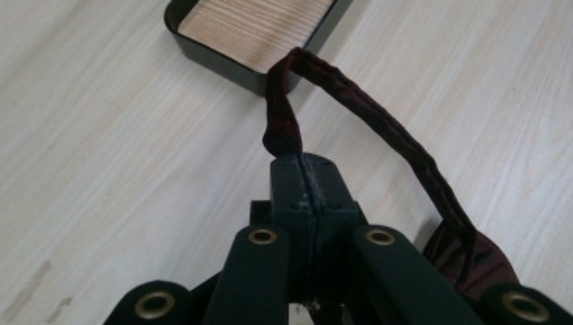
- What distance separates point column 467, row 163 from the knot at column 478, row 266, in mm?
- 64 millimetres.
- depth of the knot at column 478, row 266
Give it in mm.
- 181 millimetres.
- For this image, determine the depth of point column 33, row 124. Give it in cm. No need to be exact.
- 23 centimetres.
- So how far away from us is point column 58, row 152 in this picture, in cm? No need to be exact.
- 22 centimetres.
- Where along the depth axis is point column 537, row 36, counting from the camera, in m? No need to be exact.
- 0.24 metres.
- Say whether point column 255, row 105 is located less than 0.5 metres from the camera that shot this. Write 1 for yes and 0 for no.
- 1
